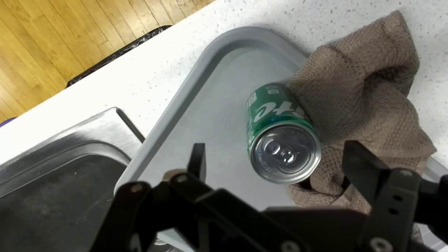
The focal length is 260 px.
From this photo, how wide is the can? 5 cm.
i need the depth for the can 19 cm.
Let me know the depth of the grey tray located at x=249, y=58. 27 cm.
